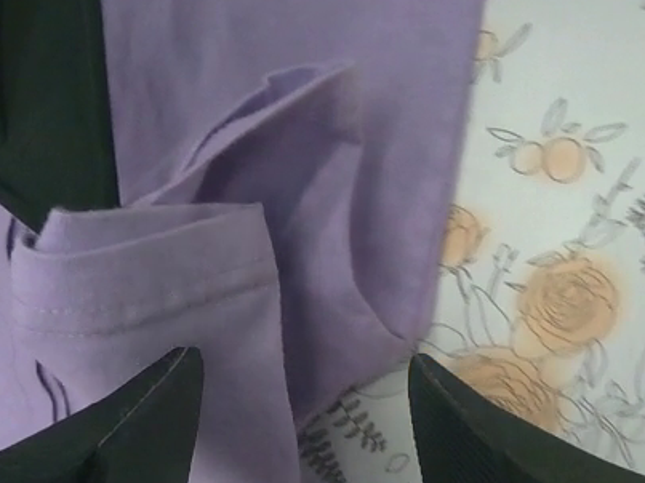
Estimate depth: pixel x=255, y=408. Answer: 16.7 cm.
Pixel x=490, y=359 is how far from pixel x=101, y=434? Answer: 13.5 cm.
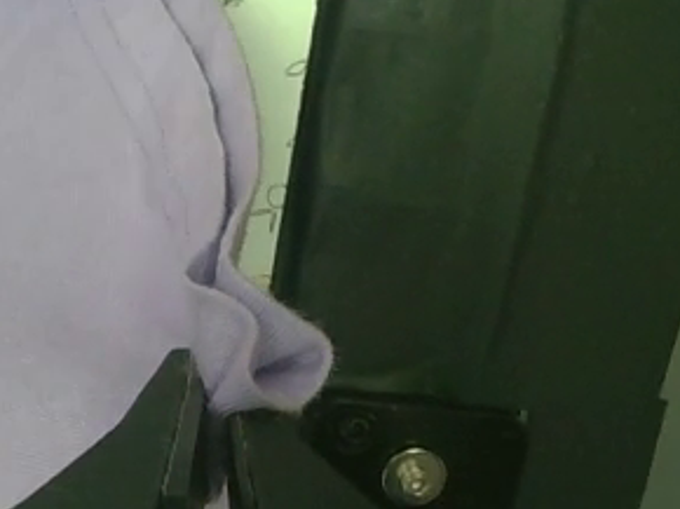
Estimate depth: pixel x=542, y=130. Answer: 27.1 cm.
Pixel x=411, y=331 is how far from pixel x=603, y=385? Answer: 6.5 cm.
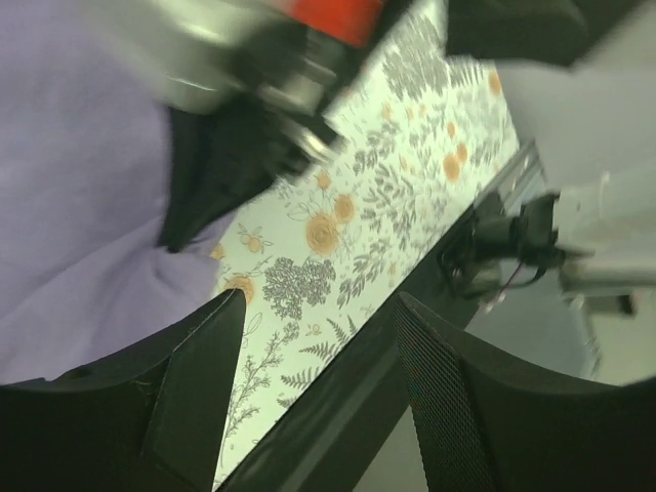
Estimate depth: pixel x=579, y=387. Answer: 6.0 cm.
Pixel x=544, y=114 is how far from pixel x=579, y=387? Answer: 77.4 cm.
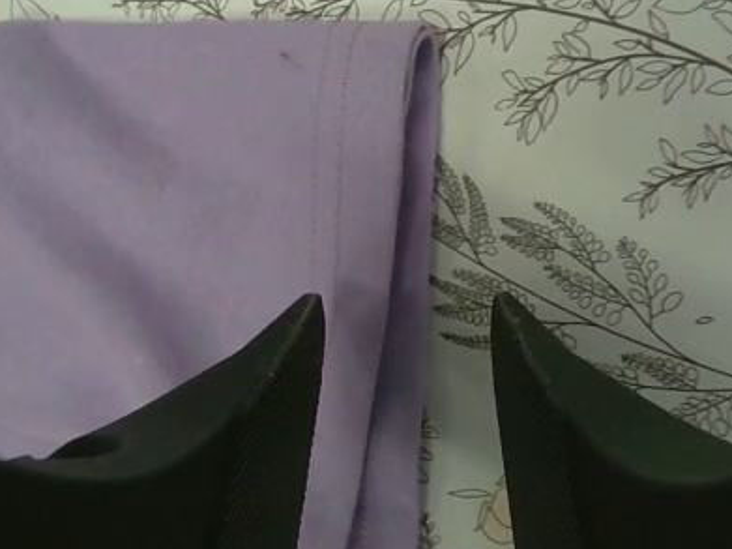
Estimate depth: pixel x=727, y=92. Answer: 12.9 cm.
Pixel x=394, y=473 is how far from pixel x=727, y=92? Answer: 10.4 cm.
